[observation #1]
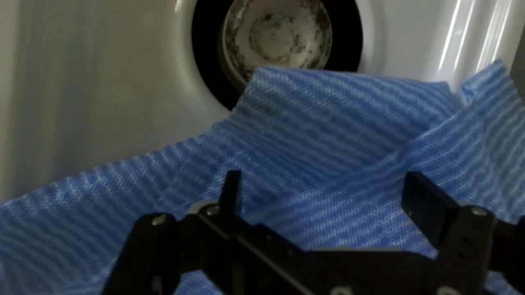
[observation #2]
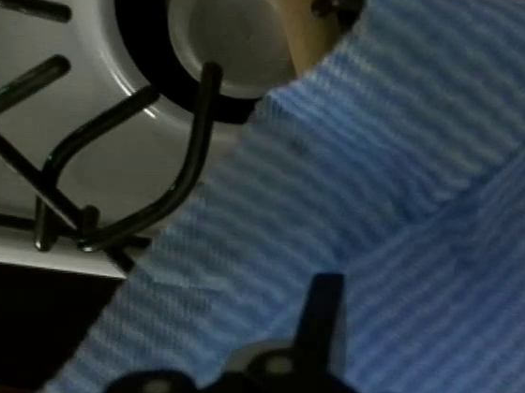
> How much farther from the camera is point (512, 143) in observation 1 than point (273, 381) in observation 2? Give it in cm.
5.4 cm
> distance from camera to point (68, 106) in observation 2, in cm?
31.9 cm
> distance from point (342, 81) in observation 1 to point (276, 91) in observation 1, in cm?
3.2 cm
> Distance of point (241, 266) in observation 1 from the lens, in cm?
9.5 cm
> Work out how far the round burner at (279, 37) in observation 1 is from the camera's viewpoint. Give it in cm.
16.5 cm
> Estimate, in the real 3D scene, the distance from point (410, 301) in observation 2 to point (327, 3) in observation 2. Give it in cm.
14.2 cm
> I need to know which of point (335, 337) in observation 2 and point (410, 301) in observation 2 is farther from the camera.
point (410, 301) in observation 2
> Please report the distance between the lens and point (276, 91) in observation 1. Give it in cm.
14.2 cm
